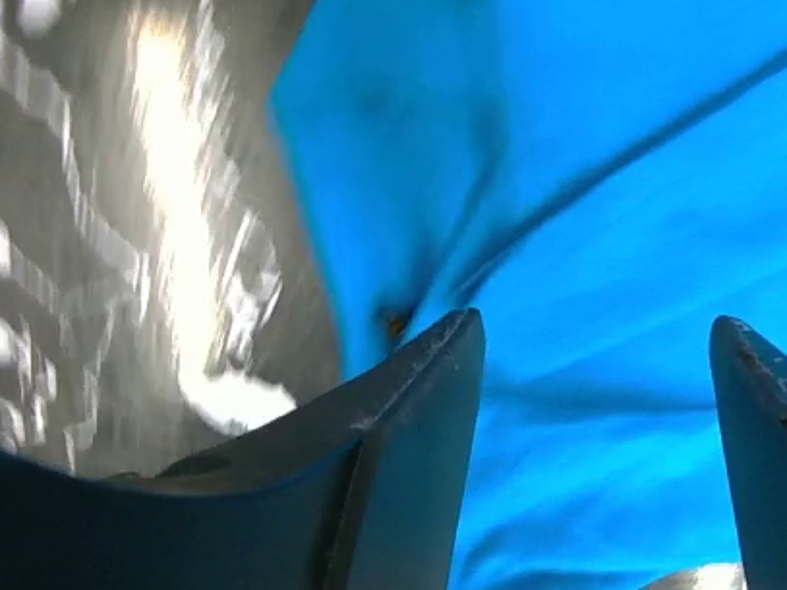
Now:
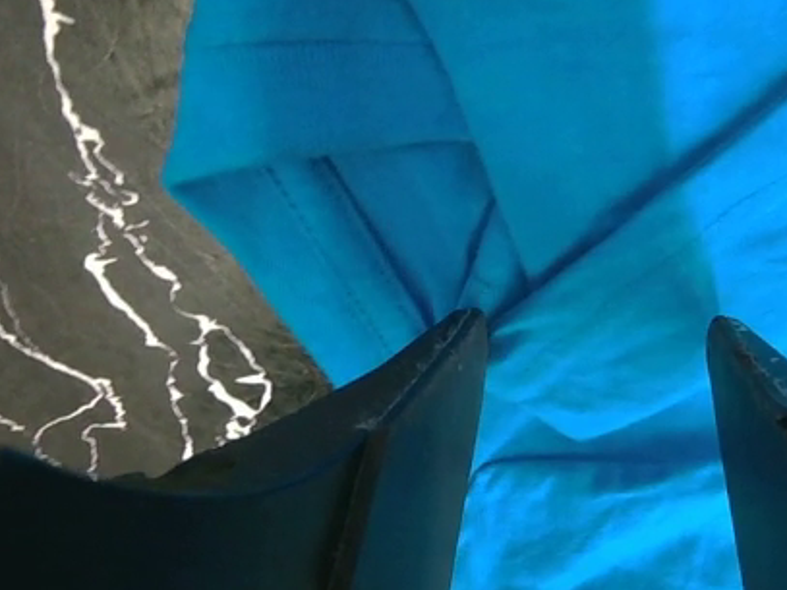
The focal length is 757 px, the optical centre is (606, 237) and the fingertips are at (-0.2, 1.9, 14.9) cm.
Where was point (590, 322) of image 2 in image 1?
[537, 276]
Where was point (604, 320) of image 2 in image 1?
[547, 276]
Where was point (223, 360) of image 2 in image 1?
[252, 254]
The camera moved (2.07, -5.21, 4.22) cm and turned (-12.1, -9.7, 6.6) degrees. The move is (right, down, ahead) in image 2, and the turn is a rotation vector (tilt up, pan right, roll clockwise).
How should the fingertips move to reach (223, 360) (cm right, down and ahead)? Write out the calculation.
In image 1: (252, 254)
Lens distortion: small
Without the rotation = (252, 254) rotated by (12.1, 9.7, -6.6) degrees = (390, 128)
Shift in y = 128 - 360 = -232 px
Pixels from centre = 128 - 237 = -109 px
Depth = (focal length × move down - pixels from centre × move ahead) / shift = (757 × (-5.21) - (-109) × 4.22) / (-232) = (-3943.97 - (-459.98)) / (-232) = -3483.99 / (-232) = 15.0 cm
Right of the camera = (x - centre x) × depth / focal length = (223 - 606) × 15.0 / 757 = -7.6 cm
Down from the camera = (y - centre y) × depth / focal length = (360 - 237) × 15.0 / 757 = 2.4 cm
From the fingertips = (right, down, depth) - fingertips = (-7.6, 2.4, 15.0) - (-0.2, 1.9, 14.9) = (-7.4, 0.5, 0.1) cm
Between the fingers? no
